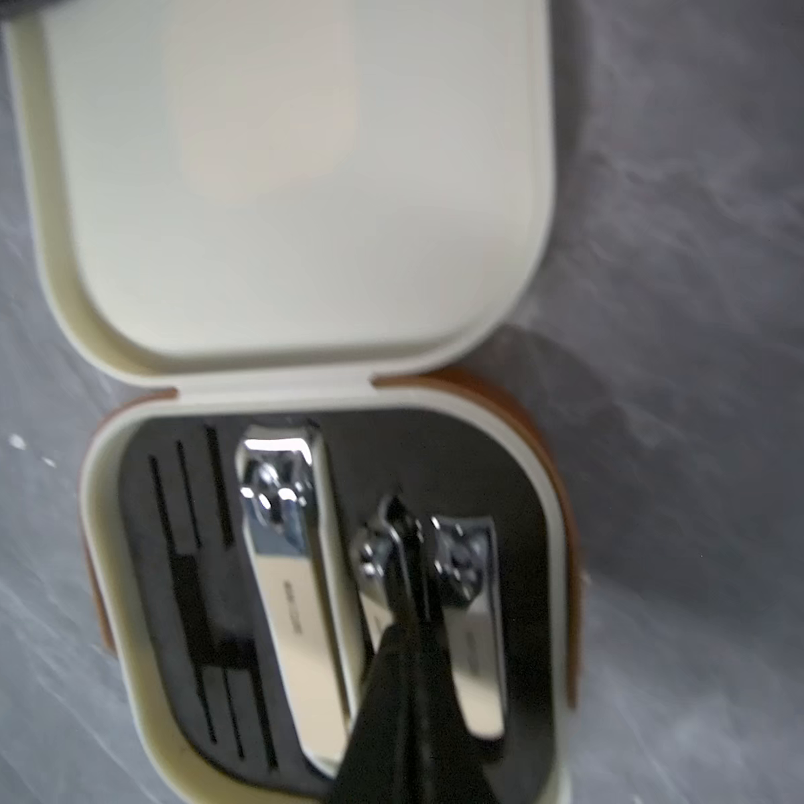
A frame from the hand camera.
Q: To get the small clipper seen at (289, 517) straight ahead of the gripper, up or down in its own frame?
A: up
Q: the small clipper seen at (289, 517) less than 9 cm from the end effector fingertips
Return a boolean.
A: true
